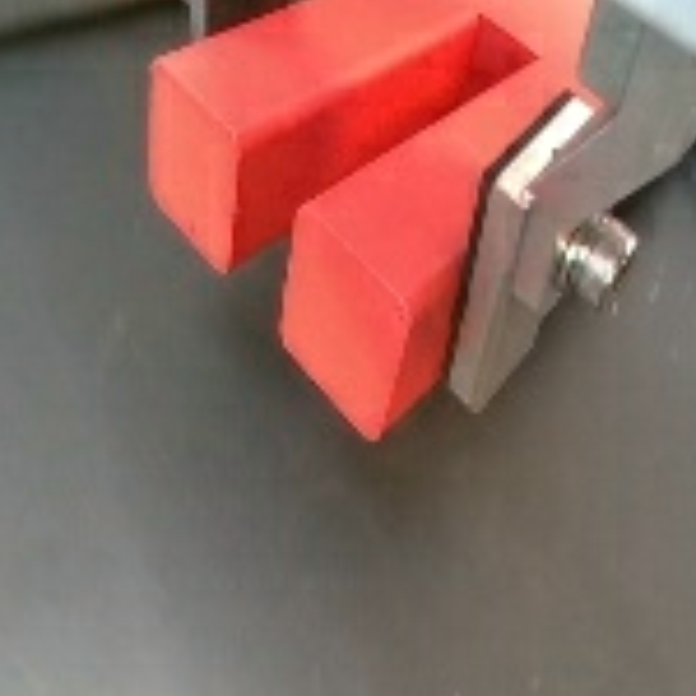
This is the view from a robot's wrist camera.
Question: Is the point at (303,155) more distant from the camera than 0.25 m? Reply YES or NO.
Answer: NO.

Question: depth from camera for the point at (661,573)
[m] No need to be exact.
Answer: 0.16 m.

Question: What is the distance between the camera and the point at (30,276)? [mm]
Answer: 179 mm.

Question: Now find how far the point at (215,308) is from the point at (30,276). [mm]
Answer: 48 mm.

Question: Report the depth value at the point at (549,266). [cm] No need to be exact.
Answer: 11 cm.

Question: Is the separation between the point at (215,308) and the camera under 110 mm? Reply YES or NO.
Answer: NO.

